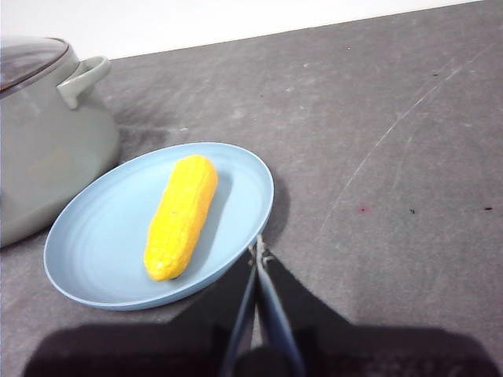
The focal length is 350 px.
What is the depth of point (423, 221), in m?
0.264
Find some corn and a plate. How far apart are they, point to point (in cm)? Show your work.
Corn: pixel (181, 214), depth ≈ 27.3 cm
Plate: pixel (102, 235), depth ≈ 31.9 cm
Difference across the image ≈ 8.4 cm
Depth difference = 31.9 - 27.3 = 4.6 cm
Straight-line distance = sqrt(difference across the image^2 + depth difference^2) = sqrt(8.4^2 + 4.6^2) = 9.6 cm
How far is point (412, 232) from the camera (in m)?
0.258
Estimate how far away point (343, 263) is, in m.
0.249
